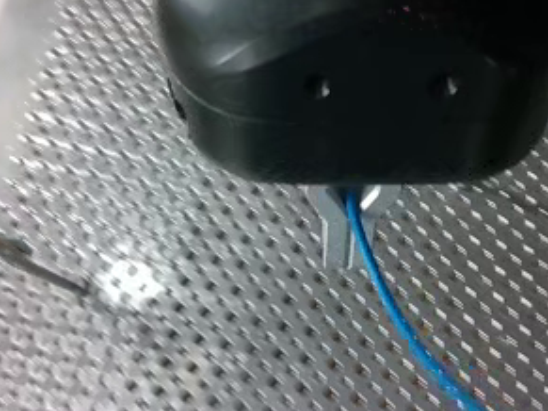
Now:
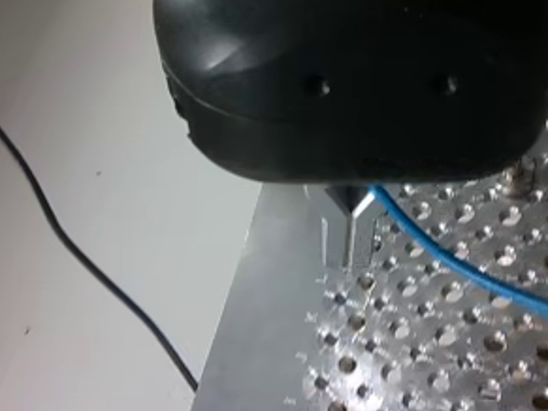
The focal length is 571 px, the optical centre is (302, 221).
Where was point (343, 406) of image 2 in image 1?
out of view
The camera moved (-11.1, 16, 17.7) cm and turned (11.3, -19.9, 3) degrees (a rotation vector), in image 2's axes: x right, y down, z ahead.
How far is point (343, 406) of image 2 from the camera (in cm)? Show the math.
Same point in image 1: out of view, so can't triangulate
Depth ~ 24.8 cm
